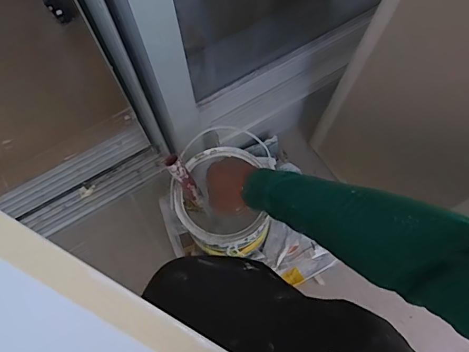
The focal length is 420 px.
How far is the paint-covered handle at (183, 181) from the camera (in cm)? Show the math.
Edges: (168, 156), (200, 206)
Real span: about 9.7 cm
Span in pixels = sqrt((200 - 168)^2 + (206 - 156)^2) = 59 px
Depth = focal length * real span / span in pixels = 420 * 9.7 / 59 = 69.1 cm
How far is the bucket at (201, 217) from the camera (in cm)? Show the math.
Edges: (222, 125), (222, 255)
Real span: about 24.2 cm
Span in pixels = 255 - 125 = 130 px
Depth = focal length * real span / span in pixels = 420 * 24.2 / 130 = 78.2 cm
